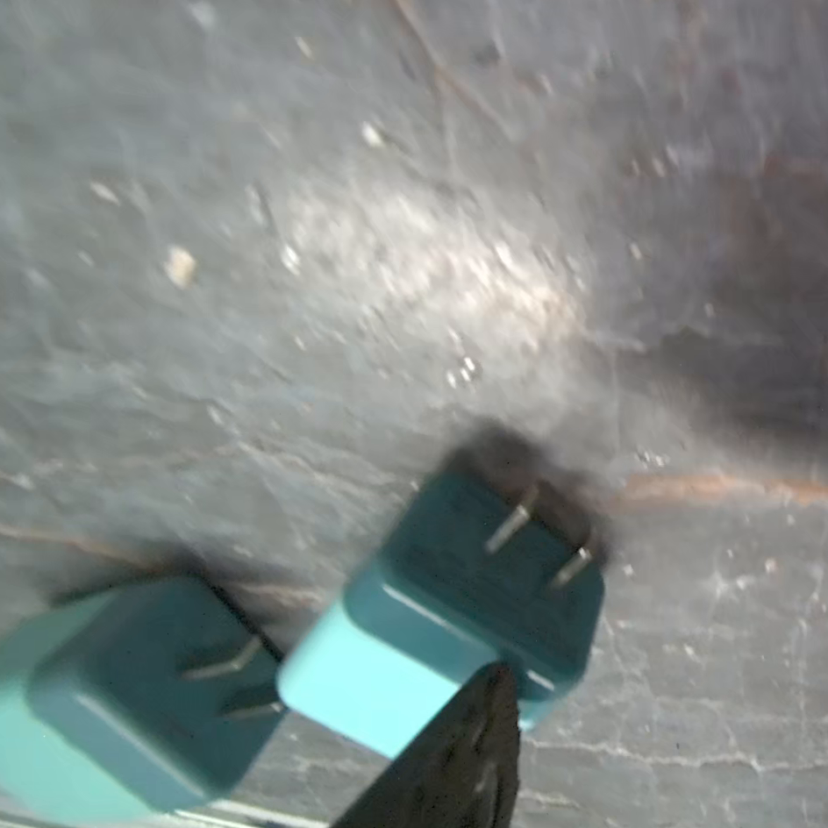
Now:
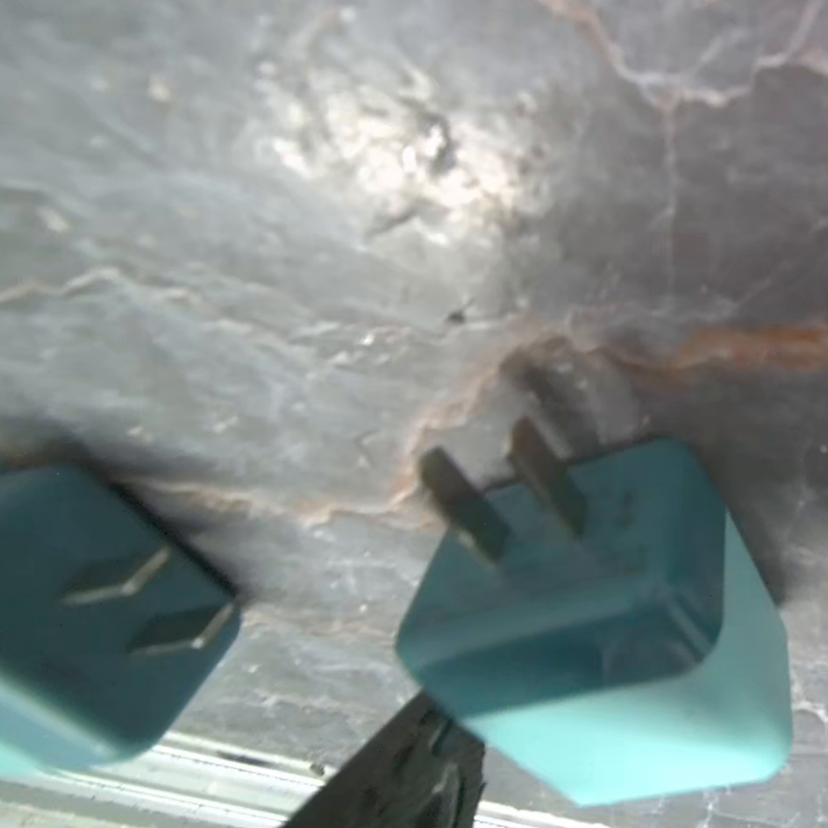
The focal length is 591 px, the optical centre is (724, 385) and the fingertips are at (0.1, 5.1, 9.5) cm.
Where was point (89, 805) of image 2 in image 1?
out of view
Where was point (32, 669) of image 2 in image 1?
[161, 729]
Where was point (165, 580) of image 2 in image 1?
[256, 660]
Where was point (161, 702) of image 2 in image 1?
[239, 757]
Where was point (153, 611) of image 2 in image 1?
[237, 685]
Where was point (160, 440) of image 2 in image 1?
[257, 555]
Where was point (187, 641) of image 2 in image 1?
[266, 706]
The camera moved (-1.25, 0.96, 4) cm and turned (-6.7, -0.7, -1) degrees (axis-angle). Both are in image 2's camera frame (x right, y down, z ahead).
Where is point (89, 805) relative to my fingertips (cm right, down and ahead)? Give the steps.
In image 1: out of view, so can't triangulate
Depth by eye ≈ 16.9 cm
Right of the camera ≈ -18.2 cm
Down from the camera ≈ 11.3 cm
Offset = (right, down, depth) − fingertips = (-18.2, 11.3, 16.9) − (0.1, 5.1, 9.5) = (-18.3, 6.2, 7.4) cm
Would closing now pinch that exact spot? no
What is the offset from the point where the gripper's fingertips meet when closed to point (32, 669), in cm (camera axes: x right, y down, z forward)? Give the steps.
In image 1: (161, 729)
Lens distortion: small
With the camera's turn undone = (161, 729) rotated by (6.7, 0.7, 1) degrees = (201, 630)
Parallax in x = 201 − 32 = 169 px
Pixels from centre = 201 − 724 = -523 px
Depth = (focal length × move right − pixels from centre × move ahead) / parallax = (591 × (-1.25) − (-523) × 4) / 169 = (-738.75 − (-2092)) / 169 = 1353.25 / 169 = 8.0 cm
Right of the camera ≈ -9.4 cm
Down from the camera ≈ 3.6 cm
Offset = (right, down, depth) − fingertips = (-9.4, 3.6, 8.0) − (0.1, 5.1, 9.5) = (-9.5, -1.5, -1.5) cm
Would closing now pinch that exact spot? no
